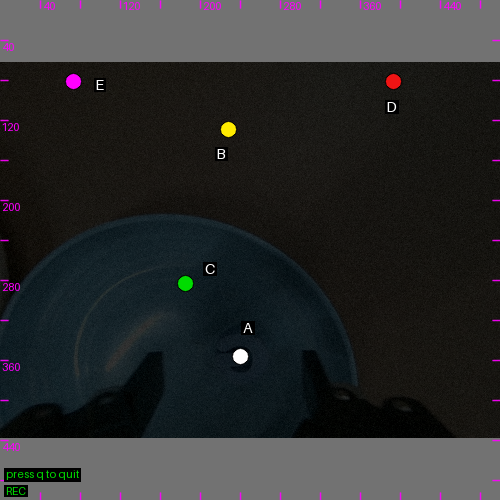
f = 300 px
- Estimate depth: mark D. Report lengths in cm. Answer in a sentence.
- The z-distance from the camera to mark D is 16 cm.
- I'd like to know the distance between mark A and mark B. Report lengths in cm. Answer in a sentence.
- The vector from mark A to mark B has a length of 13 cm.
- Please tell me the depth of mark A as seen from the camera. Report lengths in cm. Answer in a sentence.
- From where the picture was taken, mark A is about 17 cm away.
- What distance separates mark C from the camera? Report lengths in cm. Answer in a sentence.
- Mark C appears at a camera distance of 18 cm.
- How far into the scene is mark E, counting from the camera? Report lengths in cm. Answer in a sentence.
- In camera coordinates, mark E has a depth of 17 cm.
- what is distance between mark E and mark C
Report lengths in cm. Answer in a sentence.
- Going straight from mark E to mark C covers 13 cm.
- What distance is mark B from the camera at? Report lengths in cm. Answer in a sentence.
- Mark B is at a depth of 17 cm.
